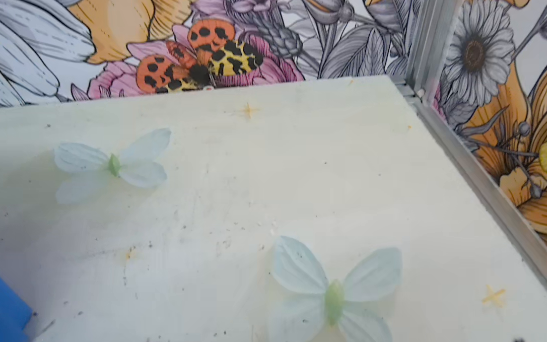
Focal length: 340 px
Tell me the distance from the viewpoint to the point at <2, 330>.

about 23 centimeters

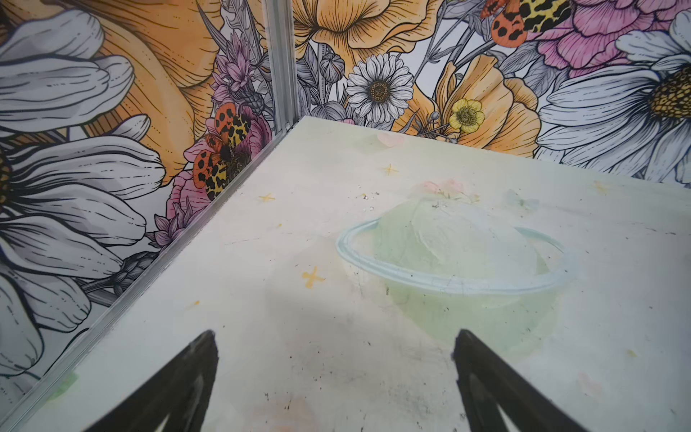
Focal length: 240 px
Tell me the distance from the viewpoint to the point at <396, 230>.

about 32 centimeters

